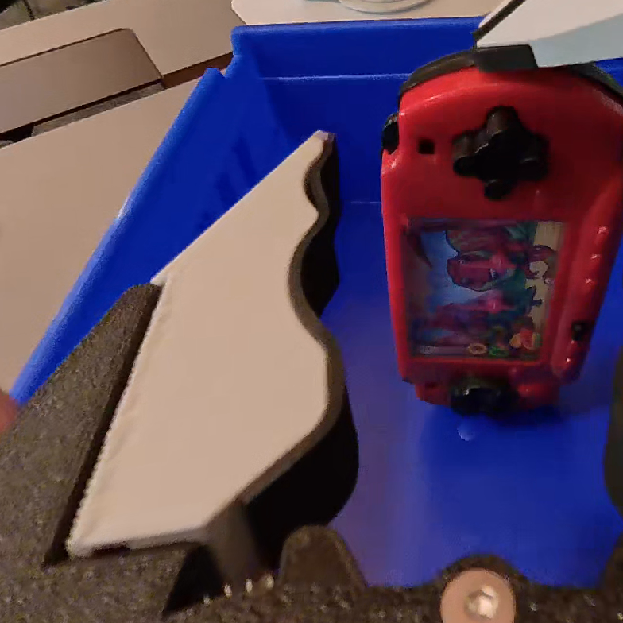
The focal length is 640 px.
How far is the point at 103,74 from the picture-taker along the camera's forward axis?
496 mm

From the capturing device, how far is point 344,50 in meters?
0.284

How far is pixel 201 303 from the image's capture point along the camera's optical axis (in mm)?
95

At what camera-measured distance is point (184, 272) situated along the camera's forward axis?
10.1cm

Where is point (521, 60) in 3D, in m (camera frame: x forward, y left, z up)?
(0.118, -0.042, 0.051)

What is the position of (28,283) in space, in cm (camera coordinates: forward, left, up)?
(37.0, 13.4, 2.0)

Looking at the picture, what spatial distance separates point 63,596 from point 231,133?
0.764ft

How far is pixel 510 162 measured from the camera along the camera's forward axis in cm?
13.1

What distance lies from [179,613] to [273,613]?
1.1 centimetres

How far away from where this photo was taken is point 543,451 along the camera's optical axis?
0.789ft

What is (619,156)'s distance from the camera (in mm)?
129

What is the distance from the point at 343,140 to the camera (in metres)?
0.320

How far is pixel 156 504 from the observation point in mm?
74

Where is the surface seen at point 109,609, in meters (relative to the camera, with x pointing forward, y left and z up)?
(0.067, 0.016, -0.024)
